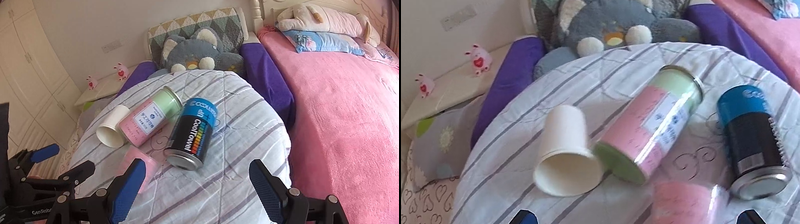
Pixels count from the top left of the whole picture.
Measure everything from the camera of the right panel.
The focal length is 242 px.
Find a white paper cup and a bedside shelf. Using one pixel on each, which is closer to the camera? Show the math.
White paper cup: pixel (565, 157), depth: about 24.4 cm
Bedside shelf: pixel (453, 93), depth: about 99.2 cm
Depths: 24.4 < 99.2
Answer: white paper cup
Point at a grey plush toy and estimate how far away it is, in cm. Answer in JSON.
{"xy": [617, 21], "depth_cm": 79.9}
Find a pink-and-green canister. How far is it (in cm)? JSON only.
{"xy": [650, 134], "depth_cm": 23.3}
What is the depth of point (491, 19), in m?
1.005
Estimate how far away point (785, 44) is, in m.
0.630
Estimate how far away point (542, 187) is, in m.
0.250
